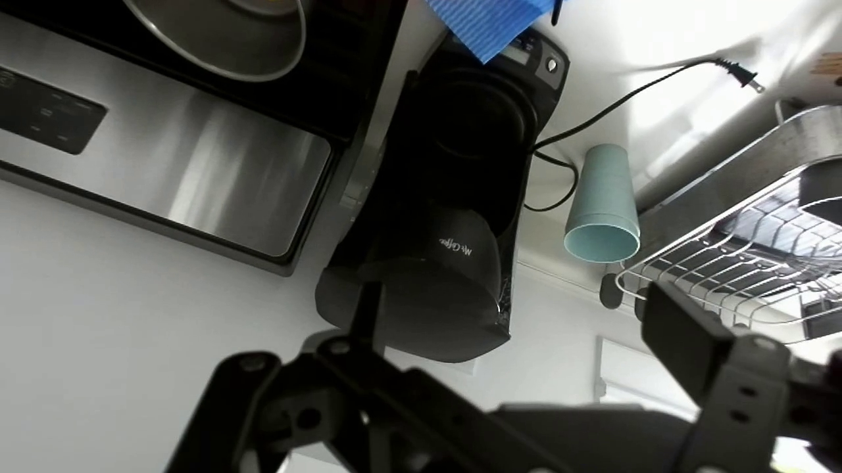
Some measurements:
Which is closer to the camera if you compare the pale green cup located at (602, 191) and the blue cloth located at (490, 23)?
The blue cloth.

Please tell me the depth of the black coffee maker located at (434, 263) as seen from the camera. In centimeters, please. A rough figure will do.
43cm.

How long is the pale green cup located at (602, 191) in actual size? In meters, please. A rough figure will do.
0.16m.

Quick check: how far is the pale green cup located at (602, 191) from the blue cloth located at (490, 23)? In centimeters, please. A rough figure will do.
24cm.

